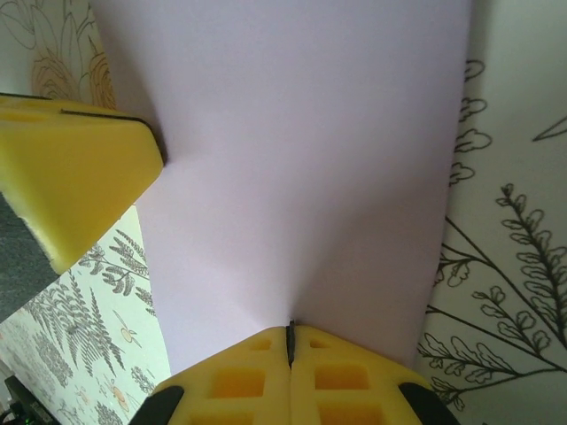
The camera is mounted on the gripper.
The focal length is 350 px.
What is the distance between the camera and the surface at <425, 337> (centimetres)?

7.1 centimetres

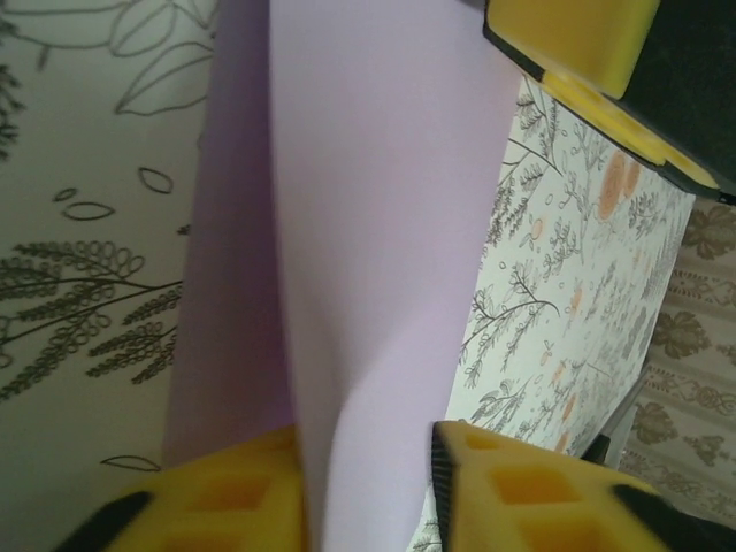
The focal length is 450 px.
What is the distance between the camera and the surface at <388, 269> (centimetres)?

10.9 centimetres

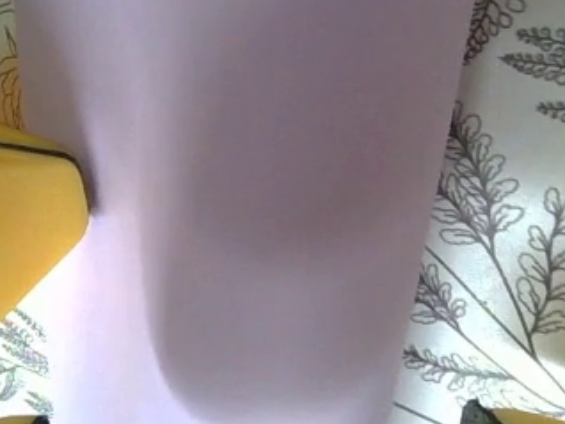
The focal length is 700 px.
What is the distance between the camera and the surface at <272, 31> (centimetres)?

9.8 centimetres

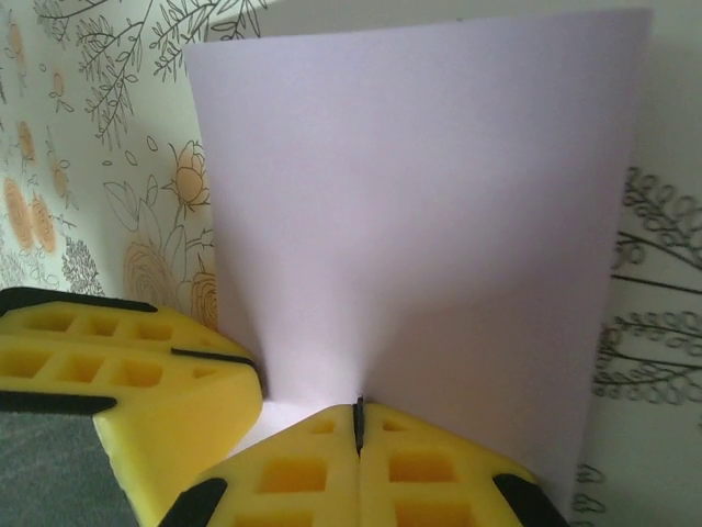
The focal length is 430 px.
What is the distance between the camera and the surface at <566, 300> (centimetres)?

6.2 centimetres

